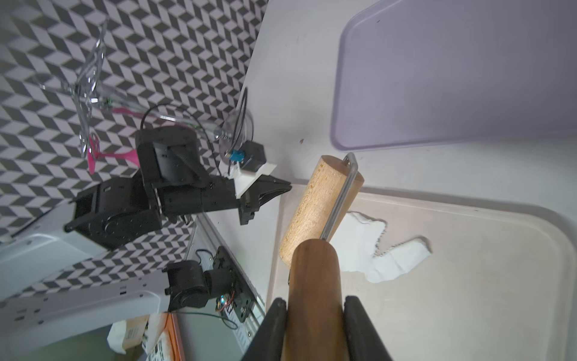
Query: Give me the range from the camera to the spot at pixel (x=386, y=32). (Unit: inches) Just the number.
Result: 12.1
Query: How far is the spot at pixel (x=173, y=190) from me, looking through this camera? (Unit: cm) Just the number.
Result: 29.5
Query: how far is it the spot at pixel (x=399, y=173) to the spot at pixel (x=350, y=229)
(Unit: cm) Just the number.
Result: 9.9
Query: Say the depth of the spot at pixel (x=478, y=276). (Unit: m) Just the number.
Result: 0.208
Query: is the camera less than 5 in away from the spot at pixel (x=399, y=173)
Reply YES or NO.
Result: NO
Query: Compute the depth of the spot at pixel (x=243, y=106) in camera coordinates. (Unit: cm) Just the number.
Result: 55.2
